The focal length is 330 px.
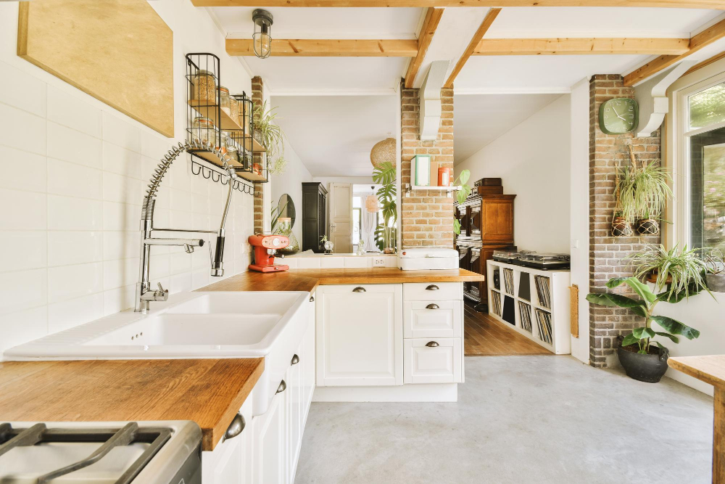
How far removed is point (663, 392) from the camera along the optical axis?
243cm

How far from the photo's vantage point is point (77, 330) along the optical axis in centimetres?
98

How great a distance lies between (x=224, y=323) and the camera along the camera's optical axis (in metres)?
1.18

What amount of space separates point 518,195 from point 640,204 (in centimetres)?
206

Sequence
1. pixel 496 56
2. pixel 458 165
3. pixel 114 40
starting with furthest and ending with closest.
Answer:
pixel 458 165, pixel 496 56, pixel 114 40

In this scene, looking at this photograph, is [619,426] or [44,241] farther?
[619,426]

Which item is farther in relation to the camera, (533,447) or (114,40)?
(533,447)

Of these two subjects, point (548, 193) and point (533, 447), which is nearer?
point (533, 447)

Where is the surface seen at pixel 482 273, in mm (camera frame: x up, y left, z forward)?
(-463, -1741, 4828)

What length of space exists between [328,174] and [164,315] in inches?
292

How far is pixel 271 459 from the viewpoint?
1.07m

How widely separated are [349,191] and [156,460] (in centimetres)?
809

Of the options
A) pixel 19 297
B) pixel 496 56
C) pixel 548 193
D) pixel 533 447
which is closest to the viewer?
pixel 19 297

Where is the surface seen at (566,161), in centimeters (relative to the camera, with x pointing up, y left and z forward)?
(87, -222, 361)

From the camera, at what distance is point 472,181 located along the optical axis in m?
6.58

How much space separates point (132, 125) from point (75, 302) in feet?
2.25

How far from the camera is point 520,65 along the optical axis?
2.71 metres

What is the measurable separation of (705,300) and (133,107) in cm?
368

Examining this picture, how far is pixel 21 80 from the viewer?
862mm

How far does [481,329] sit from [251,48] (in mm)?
3671

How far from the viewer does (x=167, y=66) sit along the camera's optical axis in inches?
58.1

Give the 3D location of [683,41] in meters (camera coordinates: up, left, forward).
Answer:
(1.41, -2.26, 2.34)

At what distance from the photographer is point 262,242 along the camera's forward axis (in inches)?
96.3
